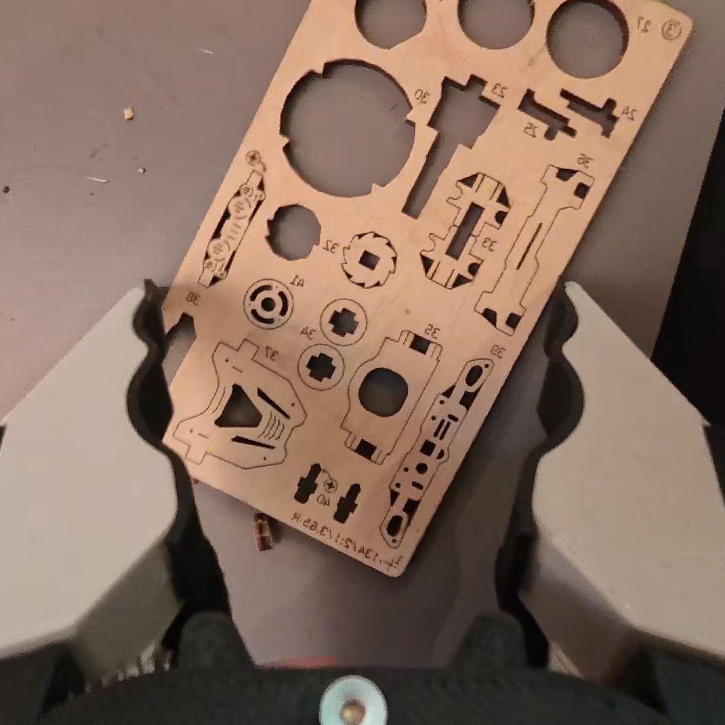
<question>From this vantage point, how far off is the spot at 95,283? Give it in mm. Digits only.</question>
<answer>147</answer>
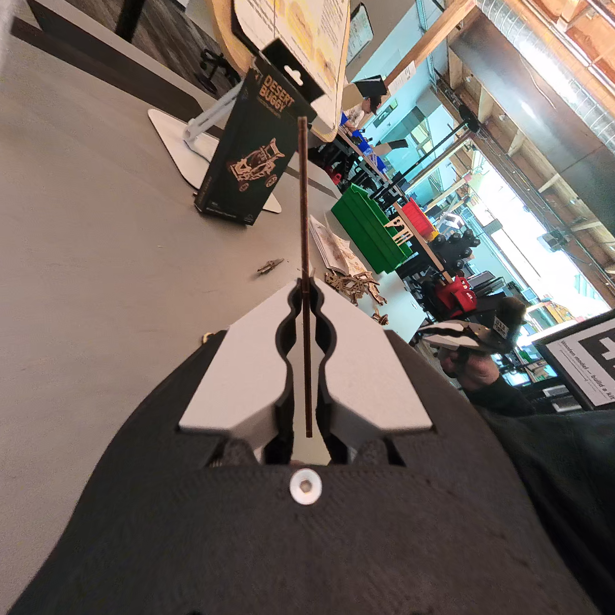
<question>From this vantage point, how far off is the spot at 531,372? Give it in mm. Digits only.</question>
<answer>3639</answer>
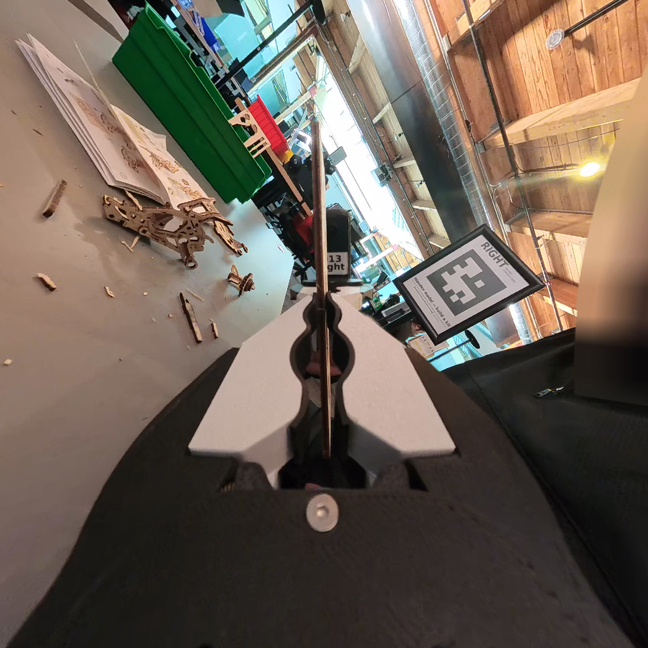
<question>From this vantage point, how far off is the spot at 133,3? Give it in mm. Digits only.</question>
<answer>2291</answer>
